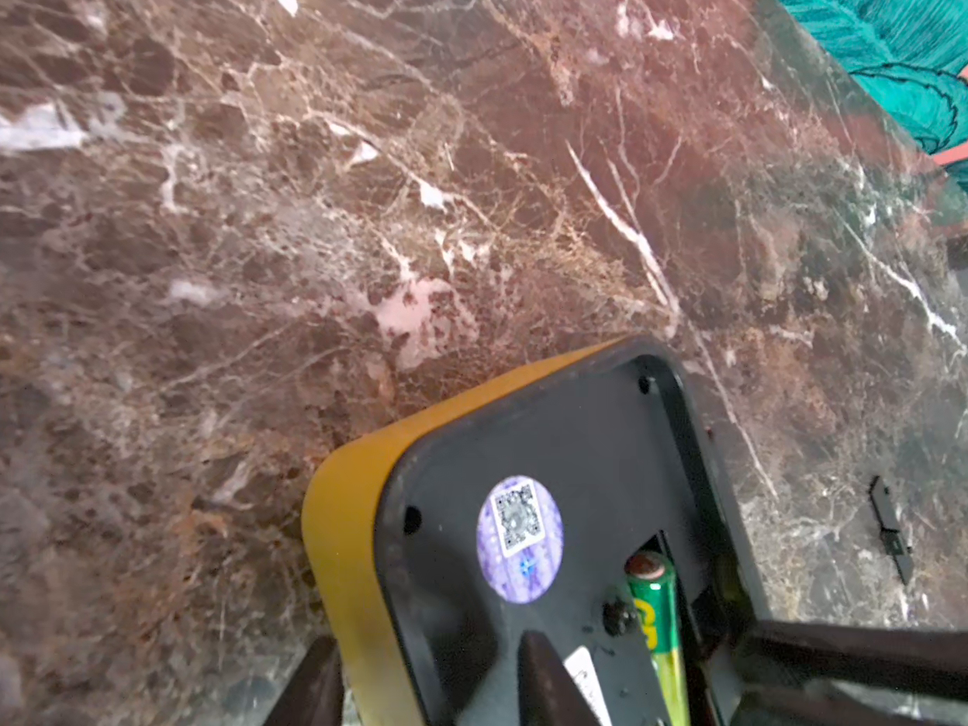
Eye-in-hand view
Is the gripper's left side, from the camera's view, the side facing the green battery at pixel <648, 570>?
Answer: no
Which of right or left would make the claim 'the green battery at pixel <648, 570> isn't on the gripper's ___' the truth, judging by the camera view?
Answer: left
